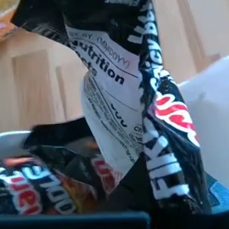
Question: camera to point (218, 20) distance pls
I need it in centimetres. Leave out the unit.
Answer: 23.5

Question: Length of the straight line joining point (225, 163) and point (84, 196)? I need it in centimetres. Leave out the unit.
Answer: 12.9

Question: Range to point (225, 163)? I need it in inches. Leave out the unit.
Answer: 8.0

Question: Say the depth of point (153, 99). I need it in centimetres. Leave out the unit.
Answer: 7.1

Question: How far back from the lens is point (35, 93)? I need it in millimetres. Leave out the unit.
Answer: 252

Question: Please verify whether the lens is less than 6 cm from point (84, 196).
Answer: nope

